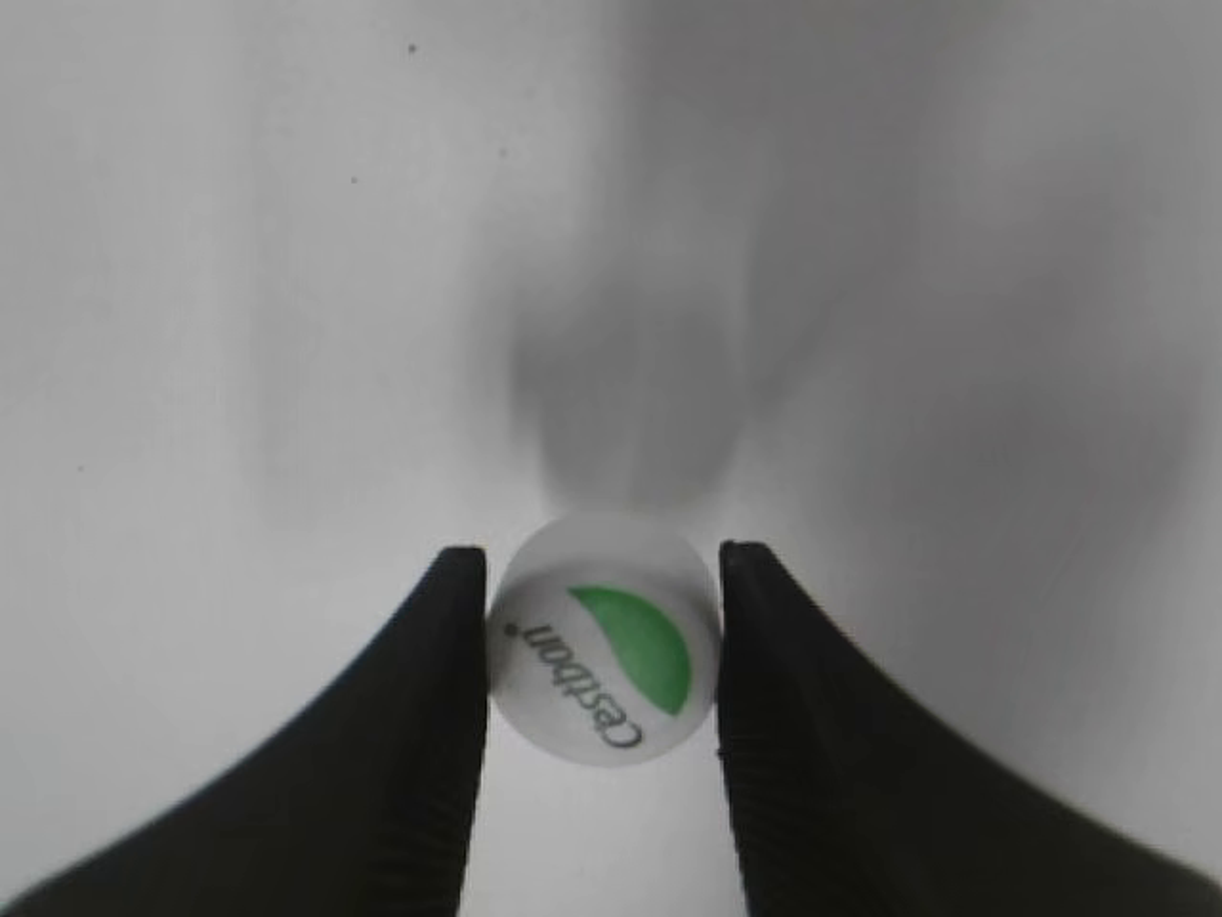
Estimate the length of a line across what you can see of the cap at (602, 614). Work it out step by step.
True size ≈ 3.0 cm
Opposite edges: (602, 516), (602, 767)
Size in pixels = 767 − 516 = 251 px
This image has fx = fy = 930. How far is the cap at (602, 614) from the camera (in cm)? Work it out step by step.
Depth = focal length × true size ÷ size in pixels = 930 × 3.0 ÷ 251 = 11.1 cm
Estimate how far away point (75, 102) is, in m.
0.134
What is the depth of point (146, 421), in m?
0.150
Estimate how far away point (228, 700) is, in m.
0.167
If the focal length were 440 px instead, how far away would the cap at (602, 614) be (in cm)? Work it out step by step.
Depth = focal length × true size ÷ size in pixels = 440 × 3.0 ÷ 251 = 5.3 cm
